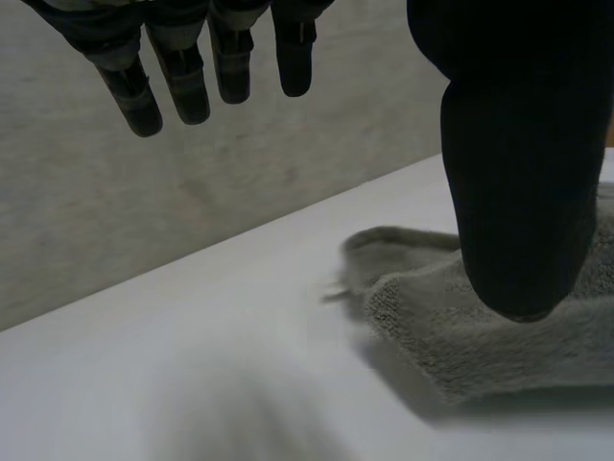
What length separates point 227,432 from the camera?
297 mm

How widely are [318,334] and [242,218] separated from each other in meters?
0.368

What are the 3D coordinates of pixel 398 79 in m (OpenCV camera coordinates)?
(0.200, -0.340, 0.826)

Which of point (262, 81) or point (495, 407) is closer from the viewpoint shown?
point (495, 407)

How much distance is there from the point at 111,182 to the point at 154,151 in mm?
83

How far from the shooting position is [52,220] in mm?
551

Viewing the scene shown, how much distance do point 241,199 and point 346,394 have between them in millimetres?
459

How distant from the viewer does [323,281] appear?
1.566ft

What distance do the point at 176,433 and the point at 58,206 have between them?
416 mm

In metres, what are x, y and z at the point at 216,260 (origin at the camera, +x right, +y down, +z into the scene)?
(-0.148, 0.044, 0.611)

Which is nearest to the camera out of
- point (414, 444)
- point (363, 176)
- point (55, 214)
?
point (414, 444)

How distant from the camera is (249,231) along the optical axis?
2.300ft

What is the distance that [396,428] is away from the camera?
26.8cm

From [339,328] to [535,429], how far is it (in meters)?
0.185

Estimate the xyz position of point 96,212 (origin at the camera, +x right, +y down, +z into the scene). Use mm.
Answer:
(-326, -32, 578)

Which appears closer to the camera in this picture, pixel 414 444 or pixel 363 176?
pixel 414 444

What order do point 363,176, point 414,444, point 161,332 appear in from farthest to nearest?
point 363,176
point 161,332
point 414,444

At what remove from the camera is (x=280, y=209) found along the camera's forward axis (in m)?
0.737

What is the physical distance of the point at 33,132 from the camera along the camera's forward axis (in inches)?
20.52

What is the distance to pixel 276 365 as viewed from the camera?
35.6 centimetres

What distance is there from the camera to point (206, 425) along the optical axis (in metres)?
0.304

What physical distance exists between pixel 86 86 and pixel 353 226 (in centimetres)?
45.2

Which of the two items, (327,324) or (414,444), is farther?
(327,324)
